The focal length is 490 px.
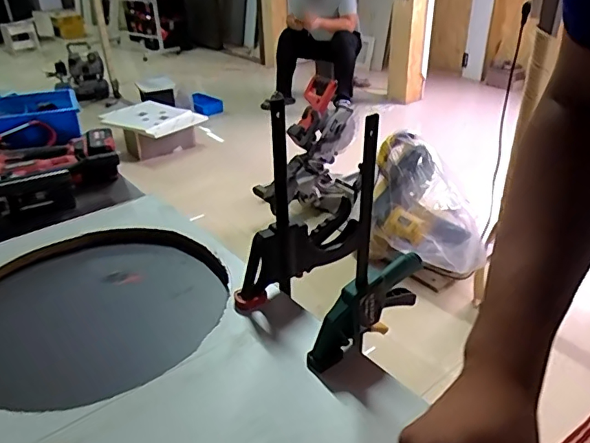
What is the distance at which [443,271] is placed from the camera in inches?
71.98

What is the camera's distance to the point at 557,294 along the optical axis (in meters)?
0.359

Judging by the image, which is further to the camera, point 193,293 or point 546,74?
point 546,74

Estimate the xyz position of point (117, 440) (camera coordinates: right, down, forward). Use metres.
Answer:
(-0.164, 0.202, 0.452)

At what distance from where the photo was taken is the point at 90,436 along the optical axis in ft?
1.501

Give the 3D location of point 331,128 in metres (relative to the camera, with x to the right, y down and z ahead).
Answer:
(0.161, -0.409, 2.149)

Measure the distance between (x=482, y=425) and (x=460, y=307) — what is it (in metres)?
1.473

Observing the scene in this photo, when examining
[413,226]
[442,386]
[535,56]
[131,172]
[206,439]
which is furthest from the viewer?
[131,172]

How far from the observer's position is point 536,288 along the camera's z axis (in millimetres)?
357

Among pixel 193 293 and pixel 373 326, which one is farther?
pixel 193 293

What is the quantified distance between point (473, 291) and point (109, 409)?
1.491 m

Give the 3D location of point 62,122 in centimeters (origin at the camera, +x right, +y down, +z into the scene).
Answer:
(-53.5, -22.7, 112.4)

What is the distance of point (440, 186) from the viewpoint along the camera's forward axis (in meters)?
1.736

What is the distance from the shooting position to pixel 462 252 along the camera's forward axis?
5.684 feet

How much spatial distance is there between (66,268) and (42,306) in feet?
0.269

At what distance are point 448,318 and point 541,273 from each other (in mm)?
1386

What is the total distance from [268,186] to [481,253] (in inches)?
35.06

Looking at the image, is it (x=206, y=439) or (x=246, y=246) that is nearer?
(x=206, y=439)

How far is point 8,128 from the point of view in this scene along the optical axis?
103.2cm

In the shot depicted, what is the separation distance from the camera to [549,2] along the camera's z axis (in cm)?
122.7

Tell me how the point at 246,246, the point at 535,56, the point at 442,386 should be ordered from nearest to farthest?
the point at 535,56, the point at 442,386, the point at 246,246

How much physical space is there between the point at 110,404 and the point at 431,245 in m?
1.479

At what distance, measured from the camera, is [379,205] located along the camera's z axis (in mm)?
1798
